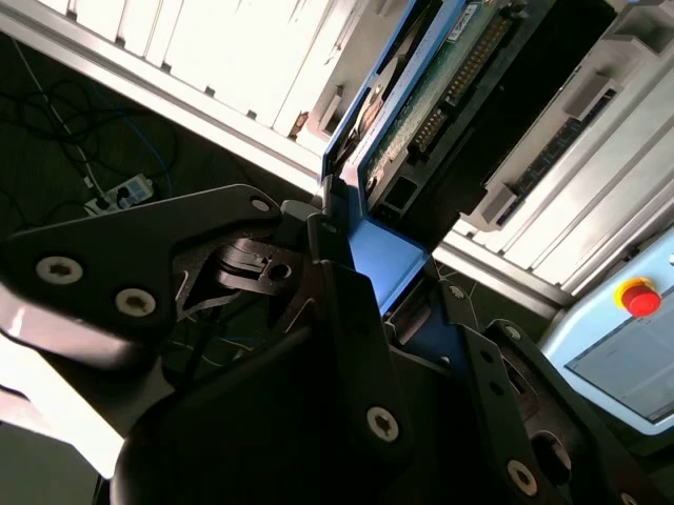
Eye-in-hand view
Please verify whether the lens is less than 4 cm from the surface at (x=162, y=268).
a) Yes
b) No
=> b
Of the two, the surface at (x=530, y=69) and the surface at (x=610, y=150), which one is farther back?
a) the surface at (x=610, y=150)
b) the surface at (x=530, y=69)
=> a
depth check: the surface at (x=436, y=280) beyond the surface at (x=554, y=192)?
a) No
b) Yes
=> a
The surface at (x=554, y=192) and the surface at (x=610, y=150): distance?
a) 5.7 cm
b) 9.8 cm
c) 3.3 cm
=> a
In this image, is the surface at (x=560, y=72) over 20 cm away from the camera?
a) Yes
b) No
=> b
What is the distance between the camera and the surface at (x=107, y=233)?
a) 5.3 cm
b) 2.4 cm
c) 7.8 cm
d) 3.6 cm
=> c
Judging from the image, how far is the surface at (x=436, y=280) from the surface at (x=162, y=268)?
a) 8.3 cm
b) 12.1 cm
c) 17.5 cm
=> a
